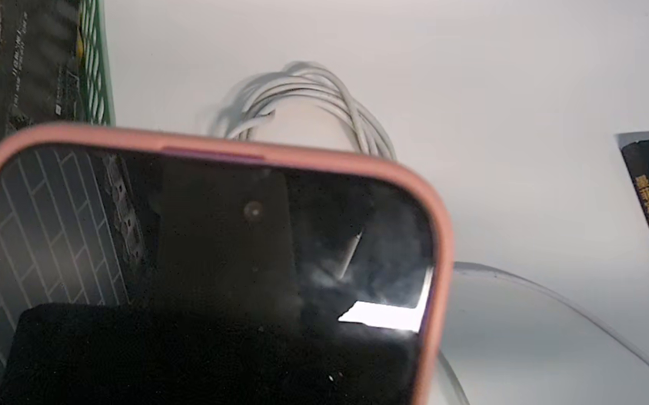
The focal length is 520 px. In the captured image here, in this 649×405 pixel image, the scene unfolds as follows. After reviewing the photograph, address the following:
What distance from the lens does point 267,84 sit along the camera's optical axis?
0.350m

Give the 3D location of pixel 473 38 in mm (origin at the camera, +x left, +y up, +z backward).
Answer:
(-112, 125, -471)

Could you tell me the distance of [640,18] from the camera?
582mm

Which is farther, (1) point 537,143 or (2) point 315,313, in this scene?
(1) point 537,143

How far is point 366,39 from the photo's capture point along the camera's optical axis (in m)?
0.416

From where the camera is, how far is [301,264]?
0.075 m

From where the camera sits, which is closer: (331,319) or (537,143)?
(331,319)

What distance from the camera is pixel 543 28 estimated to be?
1.688 feet

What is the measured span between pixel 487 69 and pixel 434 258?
415 mm

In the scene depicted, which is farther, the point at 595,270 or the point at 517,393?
the point at 595,270

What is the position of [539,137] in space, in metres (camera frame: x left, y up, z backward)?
(-0.158, 0.048, -0.468)

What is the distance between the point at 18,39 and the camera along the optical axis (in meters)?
0.195

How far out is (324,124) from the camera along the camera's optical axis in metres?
0.372

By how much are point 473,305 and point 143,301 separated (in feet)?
1.123

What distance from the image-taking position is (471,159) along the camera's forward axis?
428mm

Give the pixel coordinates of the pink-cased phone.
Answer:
(202, 278)

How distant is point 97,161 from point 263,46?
1.043ft

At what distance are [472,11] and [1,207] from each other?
469mm
